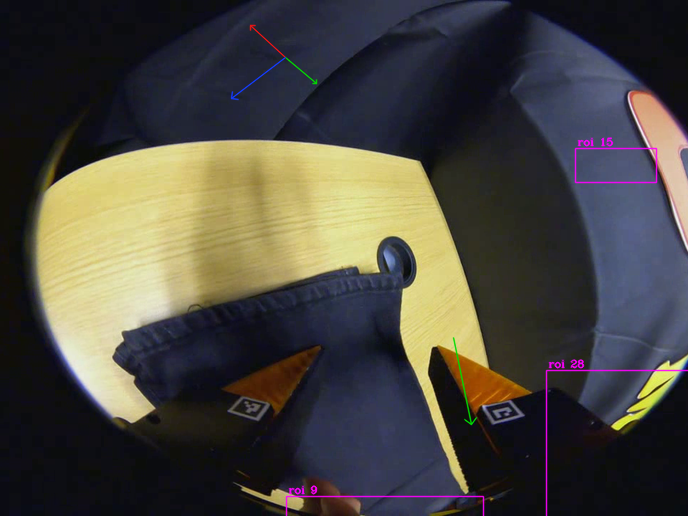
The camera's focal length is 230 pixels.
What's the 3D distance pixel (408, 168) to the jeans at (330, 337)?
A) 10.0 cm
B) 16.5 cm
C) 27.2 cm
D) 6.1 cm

C

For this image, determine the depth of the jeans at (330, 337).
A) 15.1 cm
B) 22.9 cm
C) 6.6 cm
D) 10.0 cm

A

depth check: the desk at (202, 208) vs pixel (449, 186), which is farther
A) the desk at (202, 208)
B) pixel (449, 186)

B

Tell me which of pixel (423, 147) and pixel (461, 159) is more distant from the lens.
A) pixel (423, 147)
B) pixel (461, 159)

A

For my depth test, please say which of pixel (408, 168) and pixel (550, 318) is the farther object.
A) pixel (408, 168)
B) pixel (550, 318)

A

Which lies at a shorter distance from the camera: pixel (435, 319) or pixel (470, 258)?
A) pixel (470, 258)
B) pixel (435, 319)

B

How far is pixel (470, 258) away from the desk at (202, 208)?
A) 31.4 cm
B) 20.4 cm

A

